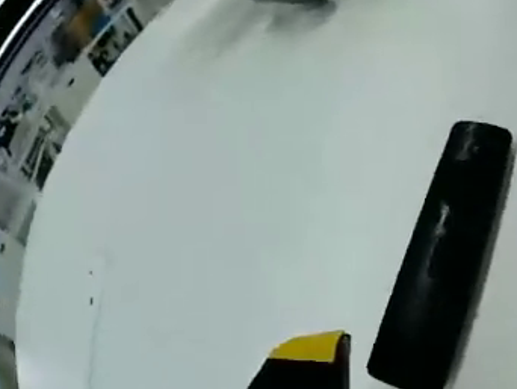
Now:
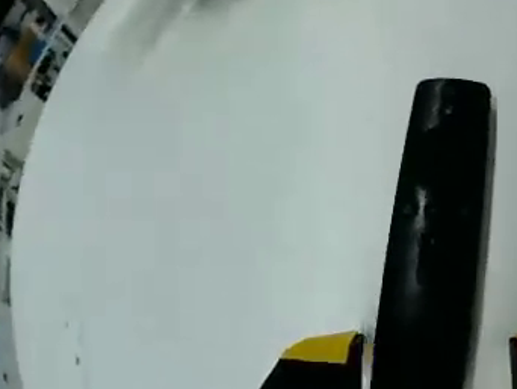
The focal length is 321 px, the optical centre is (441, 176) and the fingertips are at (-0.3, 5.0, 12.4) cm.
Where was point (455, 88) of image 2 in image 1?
[484, 131]
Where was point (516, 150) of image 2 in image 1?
out of view
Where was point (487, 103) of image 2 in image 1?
[508, 146]
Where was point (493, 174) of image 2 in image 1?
[506, 202]
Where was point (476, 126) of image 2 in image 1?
[496, 164]
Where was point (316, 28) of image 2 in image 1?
[377, 64]
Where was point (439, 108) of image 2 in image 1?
[469, 145]
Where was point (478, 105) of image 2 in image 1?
[500, 147]
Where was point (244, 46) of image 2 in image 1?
[311, 69]
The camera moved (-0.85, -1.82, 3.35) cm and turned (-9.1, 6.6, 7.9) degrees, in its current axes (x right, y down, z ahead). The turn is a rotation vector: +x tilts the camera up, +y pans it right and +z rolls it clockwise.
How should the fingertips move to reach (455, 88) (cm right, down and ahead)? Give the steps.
Same point in image 1: (484, 131)
Lens distortion: small
With the camera's turn undone = (484, 131) rotated by (9.1, -6.6, -7.9) degrees = (437, 75)
Disparity in x = 437 - 455 = -18 px
Pixels from centre = 437 - 441 = -4 px
Depth = (focal length * move right - pixels from centre * move ahead) / disparity = (321 * (-0.85) - (-4) * 3.35) / (-18) = (-272.85 - (-13.4)) / (-18) = -259.45 / (-18) = 14.4 cm
Right of the camera = (x - centre x) * depth / focal length = (455 - 441) * 14.4 / 321 = 0.6 cm
Down from the camera = (y - centre y) * depth / focal length = (88 - 176) * 14.4 / 321 = -3.9 cm
Offset = (right, down, depth) - fingertips = (0.6, -3.9, 14.4) - (-0.3, 5.0, 12.4) = (0.9, -8.9, 2.0) cm
Between the fingers? no
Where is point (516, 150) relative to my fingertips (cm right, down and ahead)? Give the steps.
Same point in image 1: out of view, so can't triangulate
Depth by eye ≈ 15.0 cm
Right of the camera = (x - centre x) * depth / focal length = (516 - 441) * 15.0 / 321 = 3.5 cm
Down from the camera = (y - centre y) * depth / focal length = (150 - 176) * 15.0 / 321 = -1.2 cm
Offset = (right, down, depth) - fingertips = (3.5, -1.2, 15.0) - (-0.3, 5.0, 12.4) = (3.8, -6.2, 2.6) cm
Between the fingers? no
